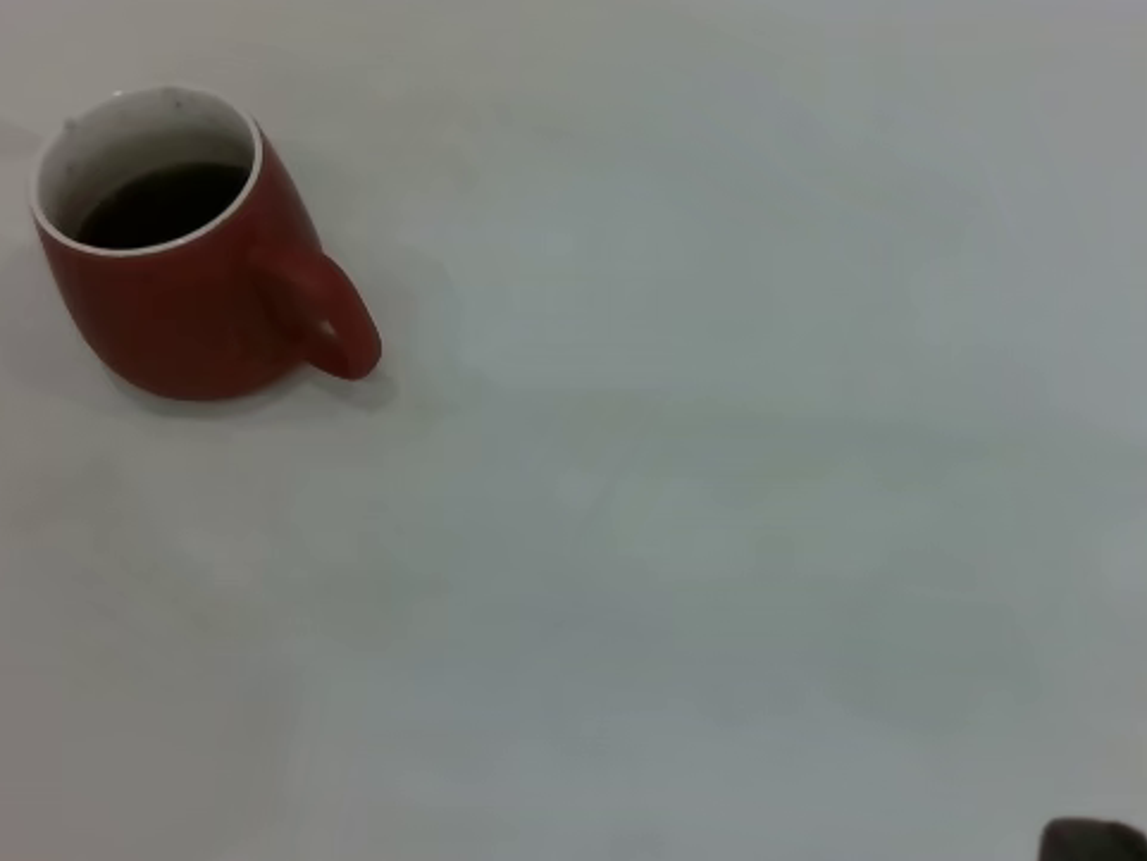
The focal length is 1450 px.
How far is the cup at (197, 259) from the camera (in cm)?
53.7
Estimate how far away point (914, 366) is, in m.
0.592
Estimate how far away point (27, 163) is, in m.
0.638
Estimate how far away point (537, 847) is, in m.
0.495
